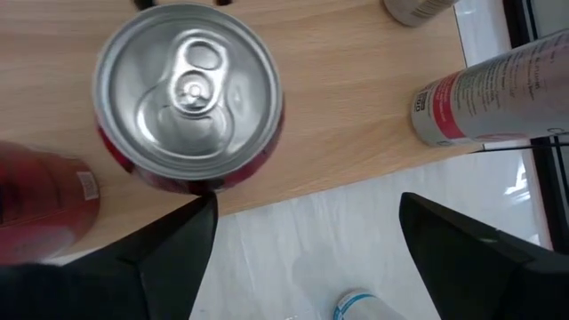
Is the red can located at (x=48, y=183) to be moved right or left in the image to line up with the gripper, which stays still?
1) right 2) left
1)

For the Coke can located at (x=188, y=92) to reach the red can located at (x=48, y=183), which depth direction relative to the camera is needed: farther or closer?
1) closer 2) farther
2)

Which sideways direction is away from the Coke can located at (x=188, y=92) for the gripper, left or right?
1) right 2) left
1)

